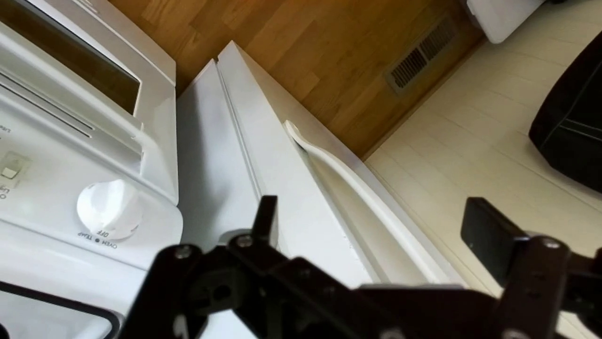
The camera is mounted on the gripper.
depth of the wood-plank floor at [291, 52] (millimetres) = 1127
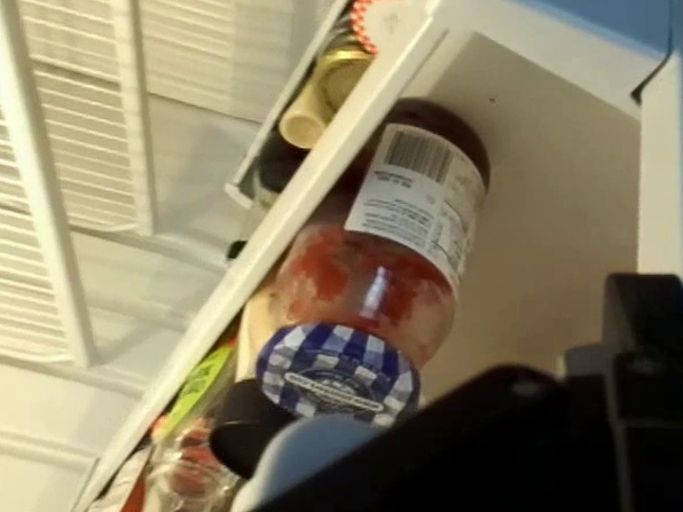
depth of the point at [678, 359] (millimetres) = 126
